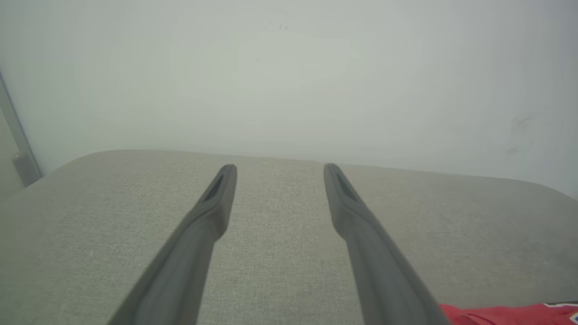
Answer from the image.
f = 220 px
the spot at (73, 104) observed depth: 56.6 centimetres
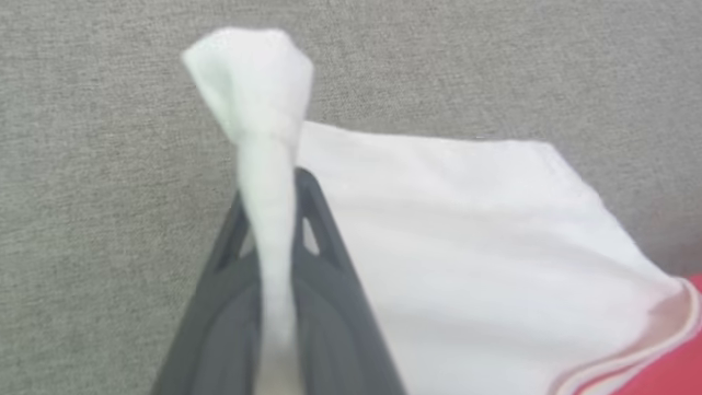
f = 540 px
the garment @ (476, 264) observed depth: 19.1 centimetres
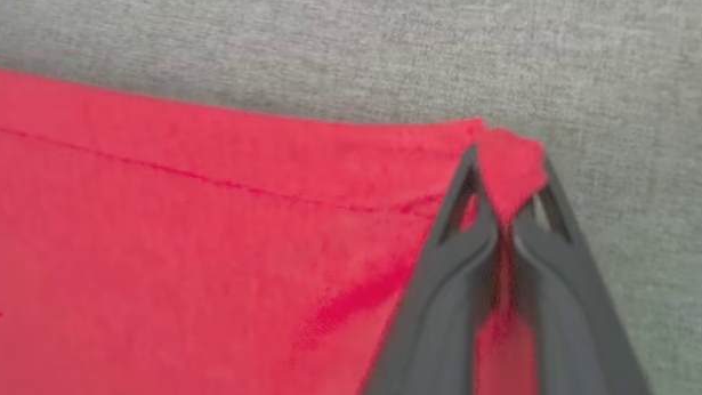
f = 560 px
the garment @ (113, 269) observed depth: 17.8 centimetres
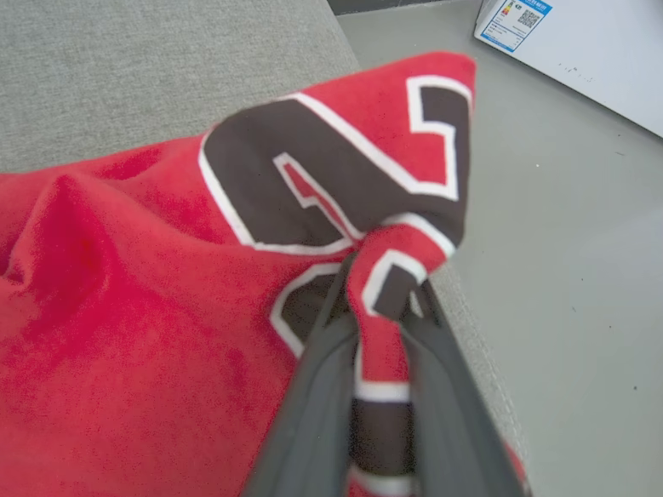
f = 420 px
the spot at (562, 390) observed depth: 63.6 centimetres
